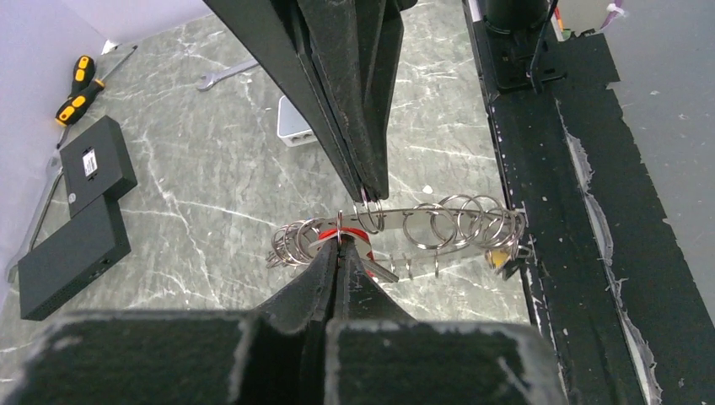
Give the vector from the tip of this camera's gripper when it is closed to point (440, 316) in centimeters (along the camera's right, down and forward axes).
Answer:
(8.2, 8.4, 18.0)

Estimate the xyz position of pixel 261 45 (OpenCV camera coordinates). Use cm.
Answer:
(-3.0, -5.0, 11.3)

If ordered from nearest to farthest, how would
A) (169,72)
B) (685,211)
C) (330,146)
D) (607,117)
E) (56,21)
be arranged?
(330,146), (685,211), (607,117), (169,72), (56,21)

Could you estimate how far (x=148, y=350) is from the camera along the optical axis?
3.2 cm

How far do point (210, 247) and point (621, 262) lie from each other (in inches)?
16.77

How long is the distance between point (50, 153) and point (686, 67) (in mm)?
904

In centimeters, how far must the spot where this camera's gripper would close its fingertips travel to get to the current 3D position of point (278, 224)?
29.2

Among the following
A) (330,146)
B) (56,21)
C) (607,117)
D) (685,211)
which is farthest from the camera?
(56,21)

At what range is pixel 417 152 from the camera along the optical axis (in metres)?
0.404

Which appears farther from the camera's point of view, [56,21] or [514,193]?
[56,21]

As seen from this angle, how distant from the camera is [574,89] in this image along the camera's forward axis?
0.368 meters

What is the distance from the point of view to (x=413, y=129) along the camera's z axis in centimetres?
41.8

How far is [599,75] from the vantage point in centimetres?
36.5

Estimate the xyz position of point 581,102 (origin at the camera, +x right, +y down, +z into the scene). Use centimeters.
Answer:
(22.5, -10.2, 36.0)

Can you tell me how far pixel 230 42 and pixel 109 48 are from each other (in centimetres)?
36.5

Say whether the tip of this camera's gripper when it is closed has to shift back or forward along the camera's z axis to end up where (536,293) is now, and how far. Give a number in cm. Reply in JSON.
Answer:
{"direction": "forward", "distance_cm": 16.3}

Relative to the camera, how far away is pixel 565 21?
406mm

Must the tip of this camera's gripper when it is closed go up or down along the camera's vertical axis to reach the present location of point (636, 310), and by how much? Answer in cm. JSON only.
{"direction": "down", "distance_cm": 6.5}

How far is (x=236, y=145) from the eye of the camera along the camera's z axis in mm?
502

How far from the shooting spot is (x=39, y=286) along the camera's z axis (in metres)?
0.484

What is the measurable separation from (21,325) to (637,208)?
0.751 metres

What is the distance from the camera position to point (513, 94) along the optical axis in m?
0.392

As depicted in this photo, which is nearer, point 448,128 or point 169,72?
point 448,128

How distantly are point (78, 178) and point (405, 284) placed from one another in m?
0.527

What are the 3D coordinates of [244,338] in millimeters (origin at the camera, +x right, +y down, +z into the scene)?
(-10, 12, 33)

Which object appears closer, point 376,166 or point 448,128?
point 376,166

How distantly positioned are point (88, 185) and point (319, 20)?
1.908 feet
